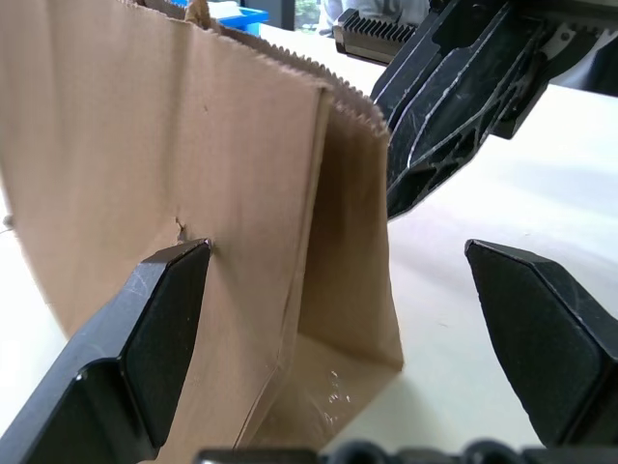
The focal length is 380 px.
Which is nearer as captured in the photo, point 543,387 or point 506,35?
point 543,387

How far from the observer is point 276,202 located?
86 mm

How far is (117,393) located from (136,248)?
7.6 centimetres

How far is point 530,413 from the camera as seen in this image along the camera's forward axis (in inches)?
2.96

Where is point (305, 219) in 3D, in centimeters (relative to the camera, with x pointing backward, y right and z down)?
(-8.1, 0.0, -0.3)

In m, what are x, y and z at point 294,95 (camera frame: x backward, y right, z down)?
(-0.075, -0.002, -0.028)

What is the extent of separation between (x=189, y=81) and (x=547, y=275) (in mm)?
95

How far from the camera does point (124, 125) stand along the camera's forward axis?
0.120 meters

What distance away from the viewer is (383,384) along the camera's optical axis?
16.0cm

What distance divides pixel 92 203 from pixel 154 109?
0.167 feet

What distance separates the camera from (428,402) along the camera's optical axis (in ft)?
0.505

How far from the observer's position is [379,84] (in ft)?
0.325

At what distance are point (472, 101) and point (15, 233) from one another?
0.247 meters

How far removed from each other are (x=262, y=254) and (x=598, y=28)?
0.334 feet

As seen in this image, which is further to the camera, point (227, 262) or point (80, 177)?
point (80, 177)

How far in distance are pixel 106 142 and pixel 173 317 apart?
0.081 metres

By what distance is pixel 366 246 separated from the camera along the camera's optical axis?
96 millimetres

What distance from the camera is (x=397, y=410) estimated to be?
15.1 cm

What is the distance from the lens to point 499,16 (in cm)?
9.8

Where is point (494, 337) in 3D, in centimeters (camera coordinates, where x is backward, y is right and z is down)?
(-9.0, 4.6, 2.5)

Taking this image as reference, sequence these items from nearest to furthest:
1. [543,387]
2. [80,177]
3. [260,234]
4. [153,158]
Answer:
[543,387] → [260,234] → [153,158] → [80,177]

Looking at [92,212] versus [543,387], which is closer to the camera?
[543,387]

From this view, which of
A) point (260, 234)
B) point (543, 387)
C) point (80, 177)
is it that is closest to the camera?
point (543, 387)
